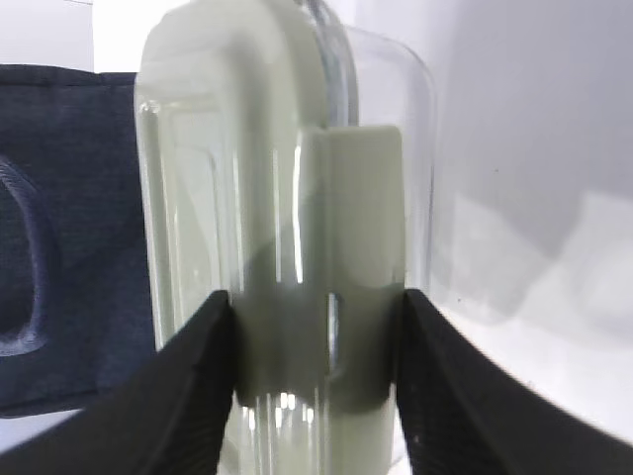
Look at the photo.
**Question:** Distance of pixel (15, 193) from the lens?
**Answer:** About 0.257 m from the camera.

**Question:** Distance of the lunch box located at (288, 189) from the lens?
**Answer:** About 0.093 m from the camera.

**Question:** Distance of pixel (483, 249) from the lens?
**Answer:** About 0.165 m from the camera.

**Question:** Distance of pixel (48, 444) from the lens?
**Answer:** About 0.061 m from the camera.

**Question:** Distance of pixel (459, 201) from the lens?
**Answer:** About 0.172 m from the camera.

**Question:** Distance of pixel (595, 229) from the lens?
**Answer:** About 0.133 m from the camera.

